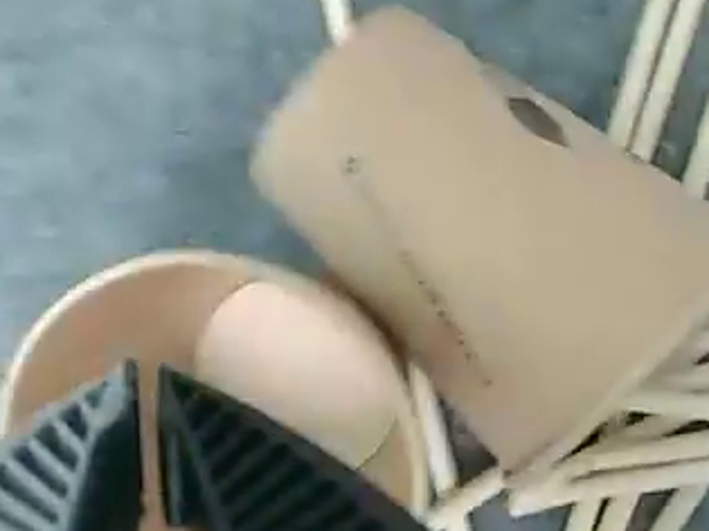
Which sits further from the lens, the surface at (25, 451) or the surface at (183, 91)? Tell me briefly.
The surface at (183, 91) lies farther out.
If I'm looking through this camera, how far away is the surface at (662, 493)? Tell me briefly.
About 0.239 m from the camera.
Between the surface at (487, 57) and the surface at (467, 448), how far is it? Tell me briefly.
Straight line: 0.089 m.
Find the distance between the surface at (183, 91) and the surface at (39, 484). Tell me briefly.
Just about 0.148 m.
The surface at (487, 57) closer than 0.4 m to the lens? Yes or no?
yes
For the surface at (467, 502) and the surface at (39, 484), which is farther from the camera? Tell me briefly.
I'd go with the surface at (467, 502).
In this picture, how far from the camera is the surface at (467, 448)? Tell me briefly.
0.240 m or so.
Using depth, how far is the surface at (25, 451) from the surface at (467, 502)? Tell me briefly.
0.140 m or so.
